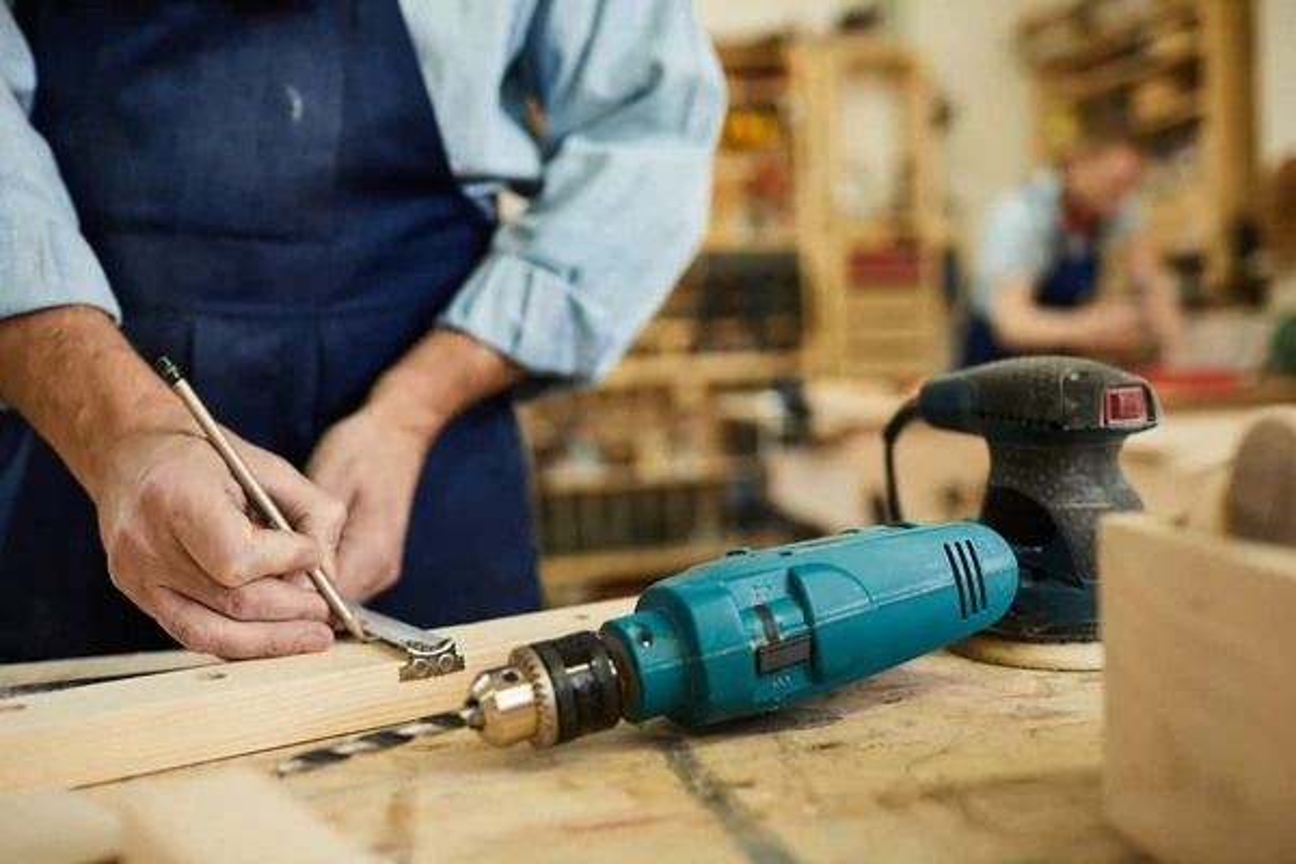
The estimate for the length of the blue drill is 322 millimetres.
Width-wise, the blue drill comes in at 66 millimetres.
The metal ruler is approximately 24 millimetres in width.
